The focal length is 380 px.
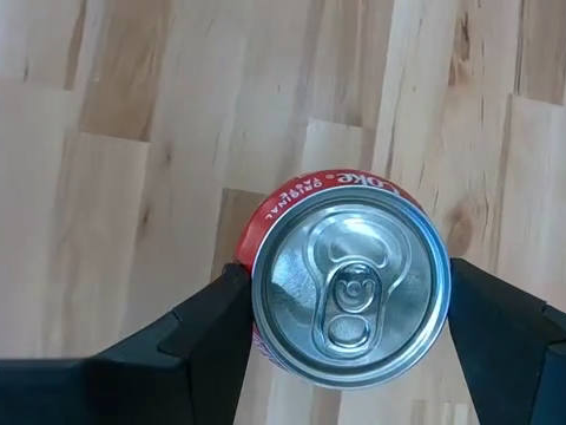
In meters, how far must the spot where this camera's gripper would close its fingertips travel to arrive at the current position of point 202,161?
0.144

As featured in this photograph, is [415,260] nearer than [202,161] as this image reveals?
Yes

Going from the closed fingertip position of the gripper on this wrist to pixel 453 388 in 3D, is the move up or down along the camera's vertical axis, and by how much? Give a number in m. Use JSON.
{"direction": "down", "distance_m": 0.096}

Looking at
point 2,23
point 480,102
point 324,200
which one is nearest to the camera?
point 324,200

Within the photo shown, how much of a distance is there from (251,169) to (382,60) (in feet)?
0.357

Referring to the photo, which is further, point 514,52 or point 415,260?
point 514,52

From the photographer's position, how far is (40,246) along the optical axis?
21.7 centimetres

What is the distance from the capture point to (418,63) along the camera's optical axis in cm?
24.2

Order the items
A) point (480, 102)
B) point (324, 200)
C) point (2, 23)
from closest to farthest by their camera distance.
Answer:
1. point (324, 200)
2. point (2, 23)
3. point (480, 102)

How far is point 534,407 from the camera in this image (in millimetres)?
62

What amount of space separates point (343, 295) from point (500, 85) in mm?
227

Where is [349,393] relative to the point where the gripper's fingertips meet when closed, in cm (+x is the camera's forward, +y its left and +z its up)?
(12.6, -2.4, -9.3)

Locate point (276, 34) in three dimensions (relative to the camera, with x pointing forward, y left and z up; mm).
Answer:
(233, 4, 108)

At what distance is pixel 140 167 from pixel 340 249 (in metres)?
0.161

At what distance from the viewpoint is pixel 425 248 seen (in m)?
0.100

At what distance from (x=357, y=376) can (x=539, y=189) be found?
226 mm

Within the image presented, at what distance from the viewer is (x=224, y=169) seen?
22.8 cm

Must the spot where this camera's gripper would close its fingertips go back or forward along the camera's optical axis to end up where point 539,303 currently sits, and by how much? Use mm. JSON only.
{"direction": "back", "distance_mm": 34}

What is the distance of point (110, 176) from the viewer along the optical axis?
0.221 m

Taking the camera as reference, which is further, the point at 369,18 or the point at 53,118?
the point at 369,18

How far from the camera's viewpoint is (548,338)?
0.198 ft

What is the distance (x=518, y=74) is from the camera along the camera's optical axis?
0.250 metres

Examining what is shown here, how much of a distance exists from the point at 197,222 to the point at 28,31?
0.451 ft

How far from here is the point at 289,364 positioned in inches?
3.84

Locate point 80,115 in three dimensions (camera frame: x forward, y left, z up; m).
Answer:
(0.220, 0.112, 0.054)

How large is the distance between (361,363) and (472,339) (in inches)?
1.17

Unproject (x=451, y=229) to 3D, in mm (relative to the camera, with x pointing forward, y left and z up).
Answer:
(243, -110, -11)
